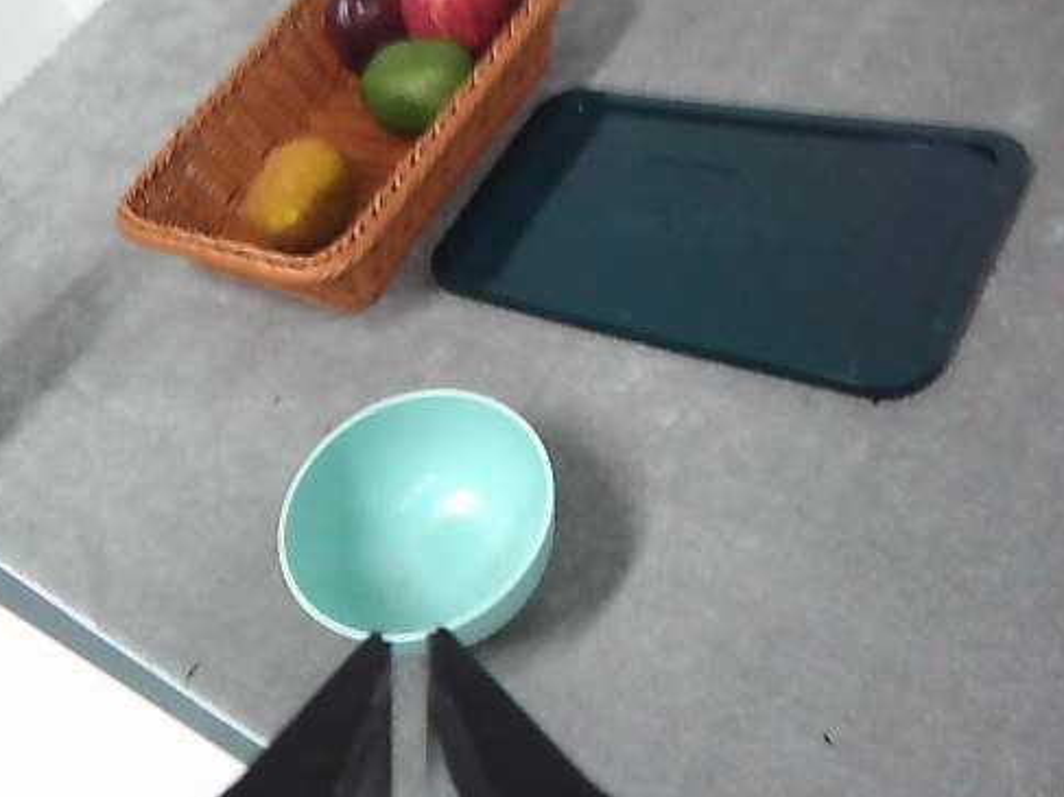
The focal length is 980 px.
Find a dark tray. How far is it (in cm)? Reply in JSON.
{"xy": [796, 245], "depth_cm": 48.3}
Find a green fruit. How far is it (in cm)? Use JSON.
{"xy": [414, 79], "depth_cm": 58.0}
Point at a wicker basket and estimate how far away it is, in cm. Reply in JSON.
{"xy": [287, 90], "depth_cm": 66.1}
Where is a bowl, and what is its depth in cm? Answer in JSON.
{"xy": [418, 507], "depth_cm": 46.9}
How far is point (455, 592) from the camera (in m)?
0.44
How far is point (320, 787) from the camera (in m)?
0.09
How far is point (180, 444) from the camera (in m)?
0.55
